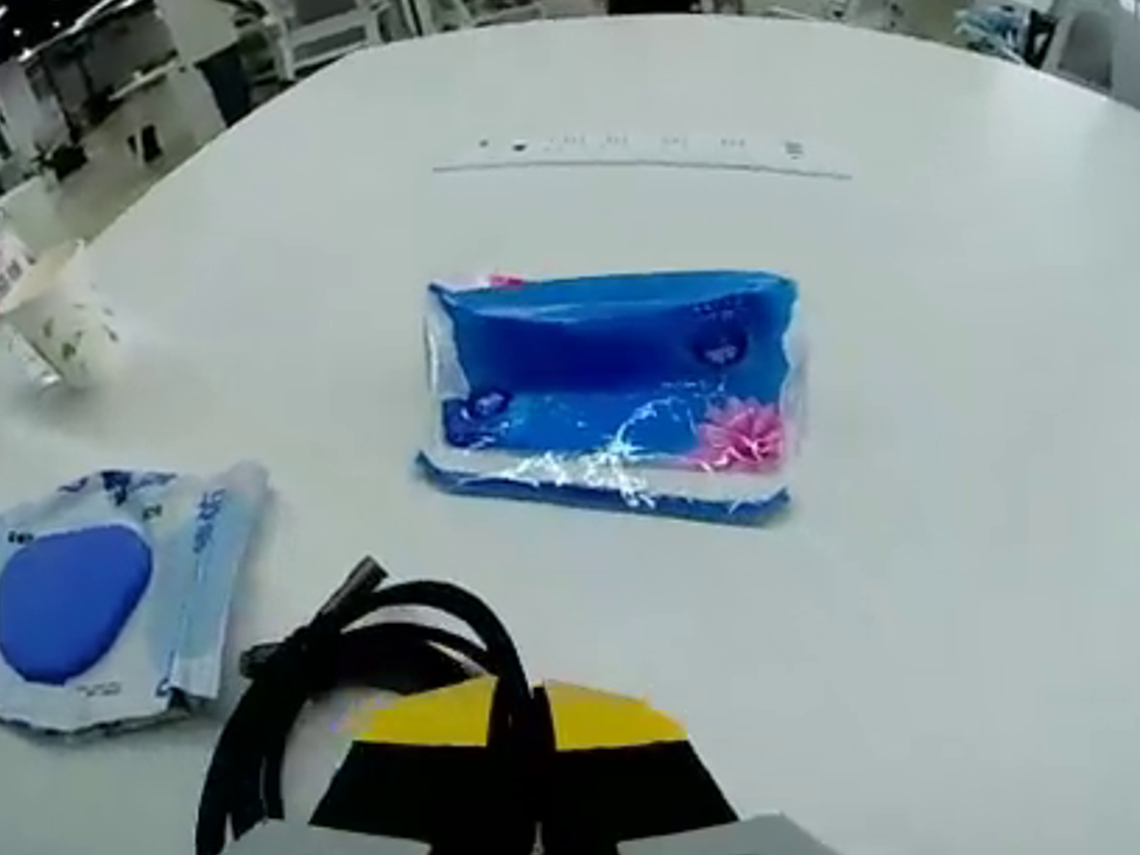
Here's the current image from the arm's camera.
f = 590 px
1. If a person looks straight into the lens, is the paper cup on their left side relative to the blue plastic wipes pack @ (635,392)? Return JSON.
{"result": "no"}
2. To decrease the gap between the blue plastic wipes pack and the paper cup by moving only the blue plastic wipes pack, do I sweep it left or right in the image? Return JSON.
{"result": "left"}
